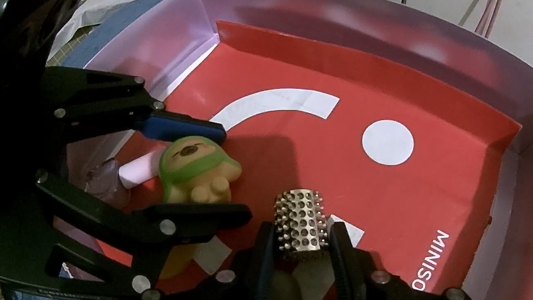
Question: For someone facing the lens head-on, which arm, right or left, could reach the pale cap @ (x=136, y=170) without crossing their body?
Answer: right

Question: If you cropped inward from the left edge of this photo, which would be cut off first, the studded silver cylinder @ (x=301, y=224) or the pale cap @ (x=136, y=170)?
Answer: the pale cap

Question: Is the wide shallow box @ (x=383, y=16) neither left of the centre nor in the exact middle of the photo?
Answer: yes

